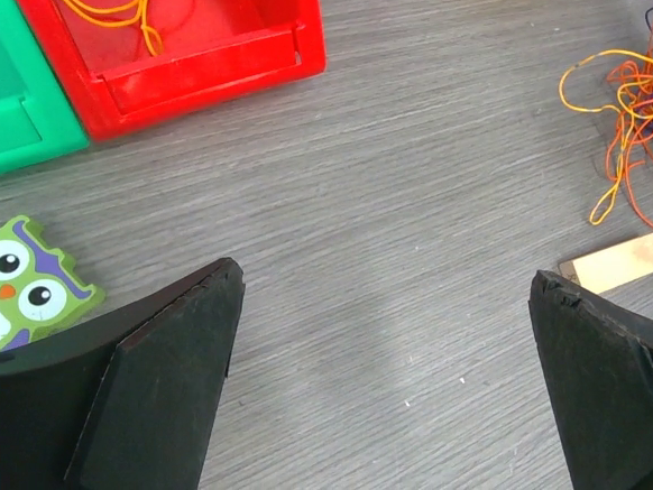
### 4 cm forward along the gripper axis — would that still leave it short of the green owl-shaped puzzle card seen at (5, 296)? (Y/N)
N

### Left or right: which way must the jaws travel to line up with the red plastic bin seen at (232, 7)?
Relative to the gripper, the red plastic bin seen at (232, 7) is on the left.

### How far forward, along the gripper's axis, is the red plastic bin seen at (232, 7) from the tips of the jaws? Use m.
The red plastic bin seen at (232, 7) lies ahead of the gripper tips, along the gripper axis, by 0.198 m.

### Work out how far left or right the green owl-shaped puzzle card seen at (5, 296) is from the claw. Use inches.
Seen from the wrist camera, the green owl-shaped puzzle card seen at (5, 296) is offset from the fingertips by 6.2 in left.

